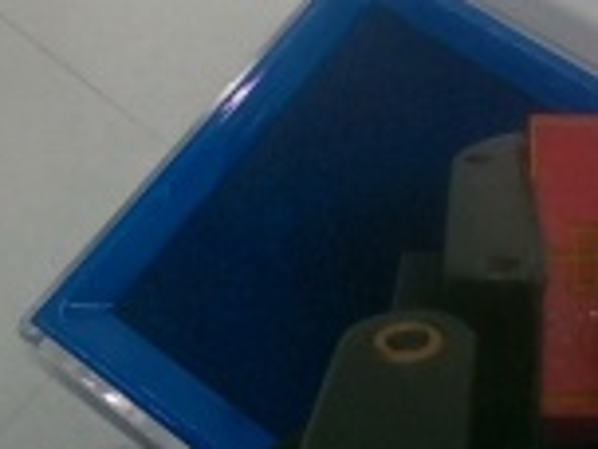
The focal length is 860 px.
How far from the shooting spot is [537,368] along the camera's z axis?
77mm

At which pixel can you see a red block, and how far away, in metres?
[588, 265], 0.089 metres

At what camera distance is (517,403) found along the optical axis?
78 mm

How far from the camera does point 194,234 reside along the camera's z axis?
141 mm

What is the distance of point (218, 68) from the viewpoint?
0.168m

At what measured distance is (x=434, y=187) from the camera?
0.136 m

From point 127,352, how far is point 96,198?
0.038 metres

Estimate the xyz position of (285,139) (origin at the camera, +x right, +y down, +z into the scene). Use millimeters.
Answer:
(-2, -14, 143)

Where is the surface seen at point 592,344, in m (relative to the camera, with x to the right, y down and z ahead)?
(0.030, 0.013, 0.086)

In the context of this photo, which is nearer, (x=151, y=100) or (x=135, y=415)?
(x=135, y=415)

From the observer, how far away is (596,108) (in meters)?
0.133

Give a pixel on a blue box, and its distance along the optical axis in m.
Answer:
(312,202), 0.139 m

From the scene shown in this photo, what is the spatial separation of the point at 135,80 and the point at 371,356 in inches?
4.46

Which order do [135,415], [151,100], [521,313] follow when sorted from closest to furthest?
[521,313], [135,415], [151,100]

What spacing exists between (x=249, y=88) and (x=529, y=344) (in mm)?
82

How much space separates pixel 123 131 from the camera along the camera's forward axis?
16.8 centimetres

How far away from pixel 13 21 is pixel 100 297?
0.070 m

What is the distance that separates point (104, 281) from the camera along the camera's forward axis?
140 mm
